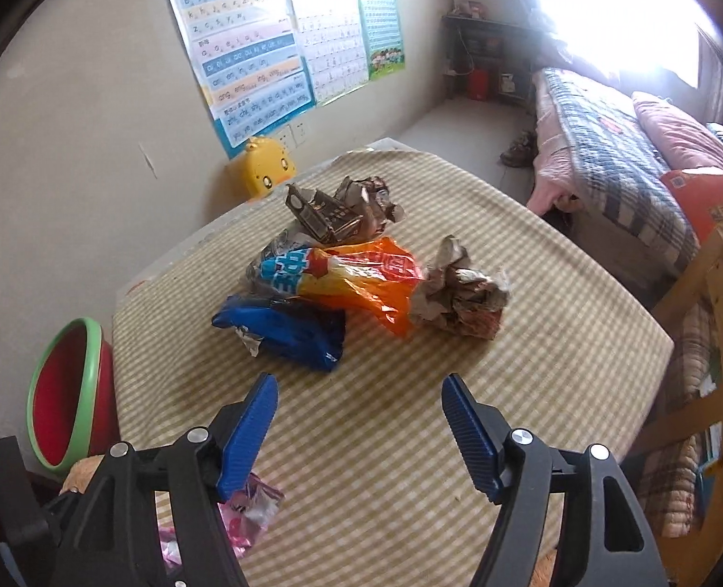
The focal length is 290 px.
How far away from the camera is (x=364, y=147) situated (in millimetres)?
449

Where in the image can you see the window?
[644, 28]

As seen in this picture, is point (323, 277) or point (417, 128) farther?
point (417, 128)

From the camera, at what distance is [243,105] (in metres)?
0.613

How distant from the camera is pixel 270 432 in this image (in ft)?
0.668

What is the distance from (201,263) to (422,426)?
31.7 centimetres

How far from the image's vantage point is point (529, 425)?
17.8 cm

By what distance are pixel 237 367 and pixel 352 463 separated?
13.3 cm

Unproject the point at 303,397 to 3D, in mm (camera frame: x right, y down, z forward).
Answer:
(-46, 82, 219)

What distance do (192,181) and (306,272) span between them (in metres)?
0.574

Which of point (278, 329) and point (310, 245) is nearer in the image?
point (278, 329)

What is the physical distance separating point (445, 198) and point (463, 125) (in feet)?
5.143

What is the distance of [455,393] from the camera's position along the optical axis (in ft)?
0.319

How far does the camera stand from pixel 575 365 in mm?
196

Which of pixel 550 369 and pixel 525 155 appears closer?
pixel 550 369

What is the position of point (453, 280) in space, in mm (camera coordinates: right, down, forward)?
(65, -9, 200)

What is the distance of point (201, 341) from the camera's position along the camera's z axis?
0.262m

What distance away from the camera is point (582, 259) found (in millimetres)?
260
